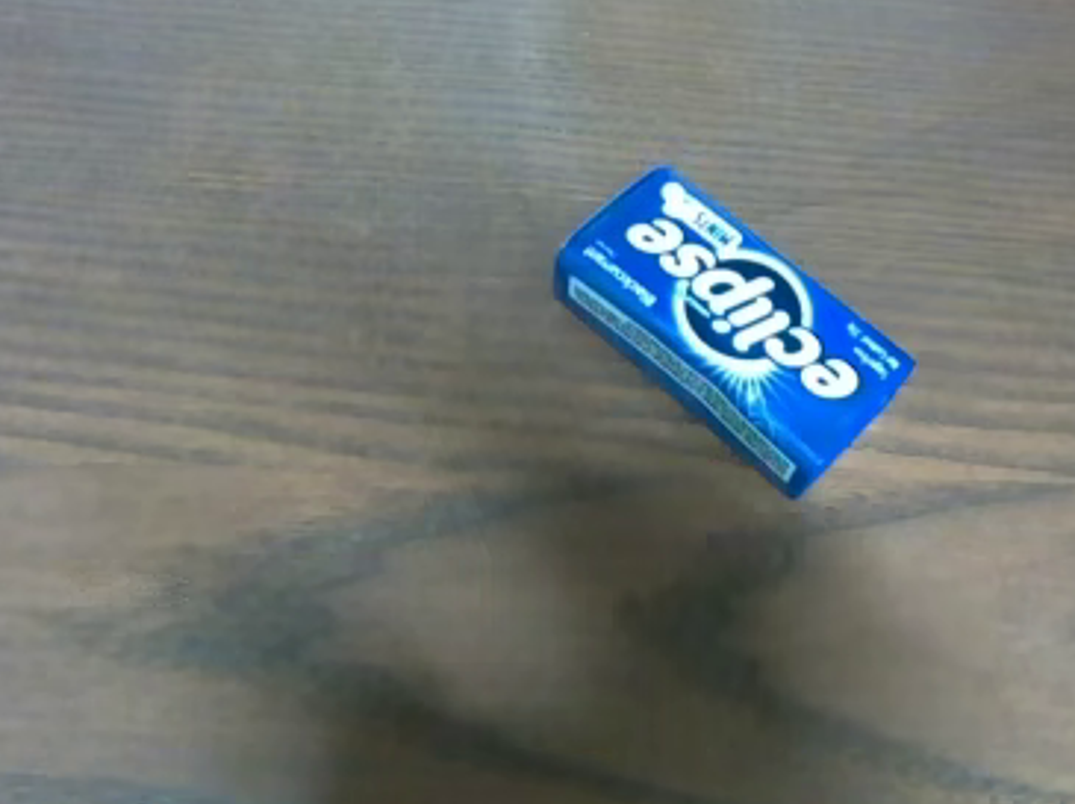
the blue Eclipse gum box at column 725, row 322 real width (cm) = 3.8
the blue Eclipse gum box at column 725, row 322 end-to-end length (cm) = 7.6
the blue Eclipse gum box at column 725, row 322 distance from lens (cm) = 20.8
